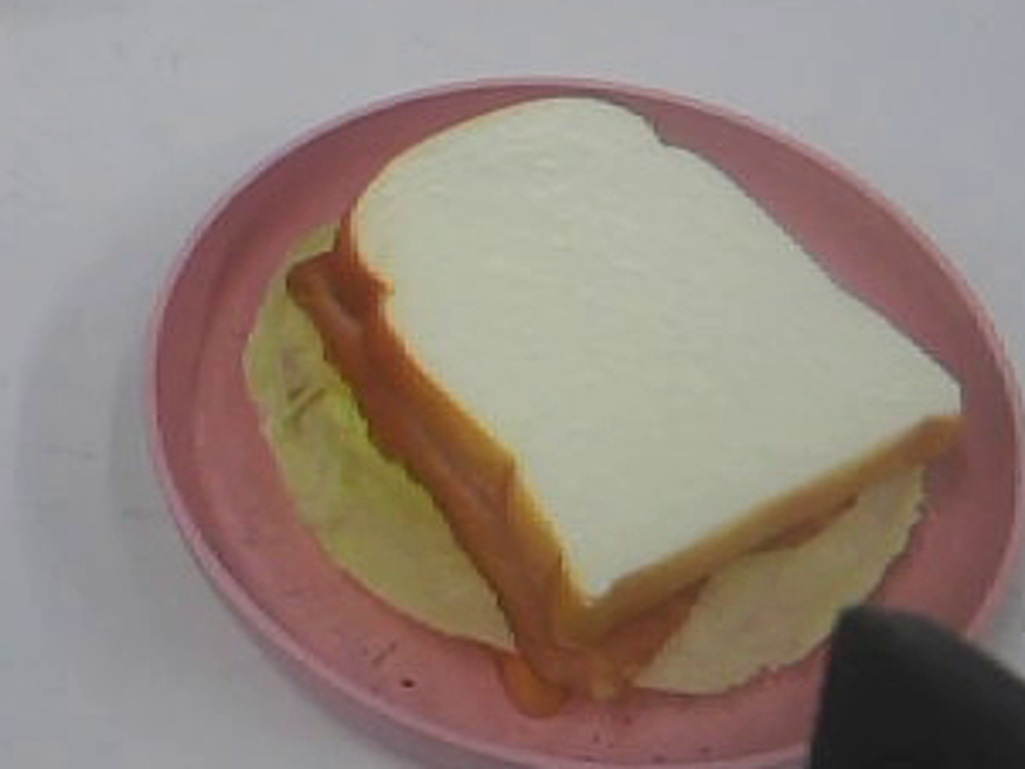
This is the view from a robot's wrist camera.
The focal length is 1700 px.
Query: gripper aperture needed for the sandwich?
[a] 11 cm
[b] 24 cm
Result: [a]
